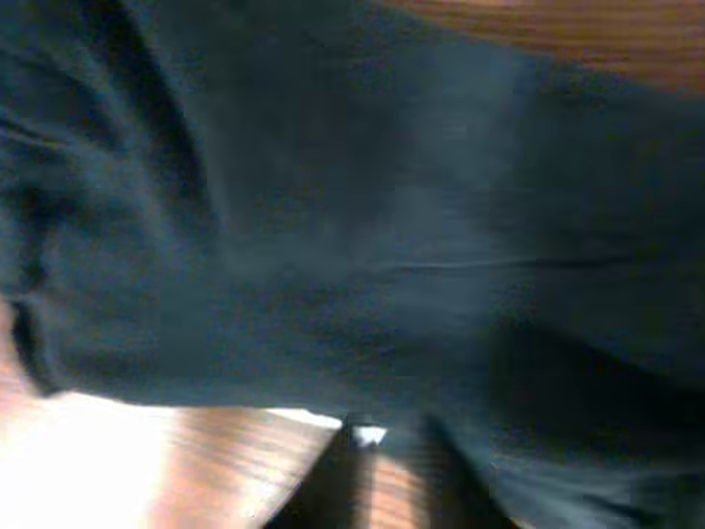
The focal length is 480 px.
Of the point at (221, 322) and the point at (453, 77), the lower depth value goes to the point at (453, 77).
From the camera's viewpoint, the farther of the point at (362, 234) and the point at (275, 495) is the point at (275, 495).
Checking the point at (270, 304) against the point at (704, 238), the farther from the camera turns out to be the point at (270, 304).
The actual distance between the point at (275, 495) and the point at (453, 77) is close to 21 cm.
